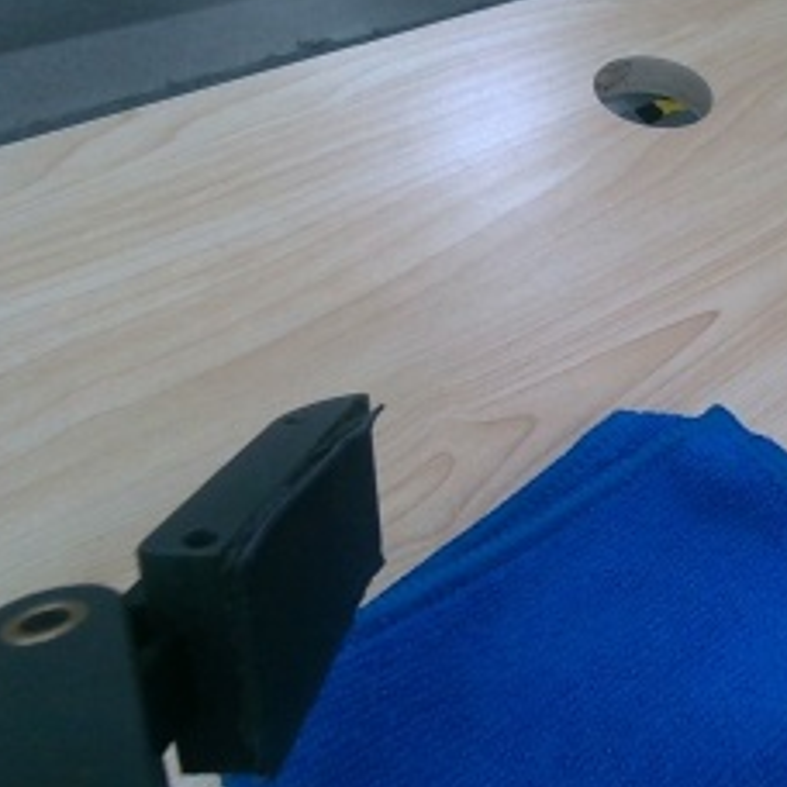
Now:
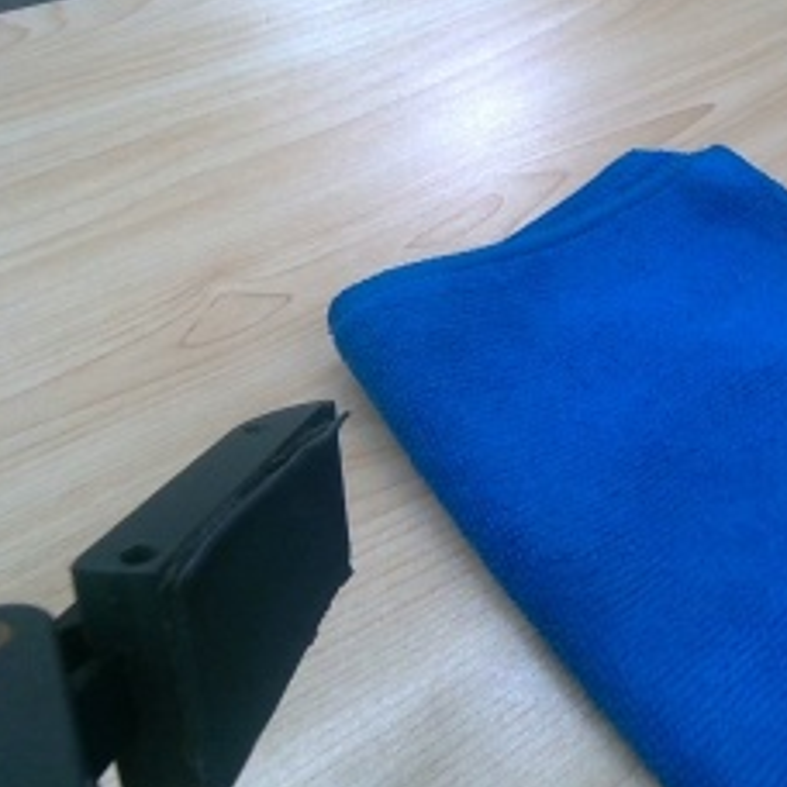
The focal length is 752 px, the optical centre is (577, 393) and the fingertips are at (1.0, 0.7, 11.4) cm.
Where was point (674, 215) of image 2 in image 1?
[661, 508]
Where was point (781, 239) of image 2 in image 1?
out of view
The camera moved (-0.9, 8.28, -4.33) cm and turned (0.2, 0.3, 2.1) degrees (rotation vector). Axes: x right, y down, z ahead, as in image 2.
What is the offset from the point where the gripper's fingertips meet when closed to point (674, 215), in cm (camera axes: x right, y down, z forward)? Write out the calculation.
Same point in image 1: (661, 508)
Lens distortion: small
Without the rotation = (661, 508) rotated by (-0.2, -0.3, -2.1) degrees = (661, 508)
Disparity in y = 508 - 215 = 293 px
Pixels from centre = 508 - 393 = 115 px
Depth = (focal length * move down - pixels from centre * move ahead) / disparity = (752 * 8.28 - 115 * (-4.33)) / 293 = (6226.56 - (-497.95)) / 293 = 6724.51 / 293 = 23.0 cm
Right of the camera = (x - centre x) * depth / focal length = (674 - 577) * 23.0 / 752 = 3.0 cm
Down from the camera = (y - centre y) * depth / focal length = (215 - 393) * 23.0 / 752 = -5.4 cm
From the fingertips = (right, down, depth) - fingertips = (3.0, -5.4, 23.0) - (1.0, 0.7, 11.4) = (2.0, -6.1, 11.6) cm
Between the fingers? no
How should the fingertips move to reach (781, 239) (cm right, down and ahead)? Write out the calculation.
Same point in image 1: out of view, so can't triangulate
Depth: about 23.0 cm
Right of the camera = (x - centre x) * depth / focal length = (781 - 577) * 23.0 / 752 = 6.2 cm
Down from the camera = (y - centre y) * depth / focal length = (239 - 393) * 23.0 / 752 = -4.7 cm
From the fingertips = (right, down, depth) - fingertips = (6.2, -4.7, 23.0) - (1.0, 0.7, 11.4) = (5.2, -5.4, 11.6) cm
Between the fingers? no
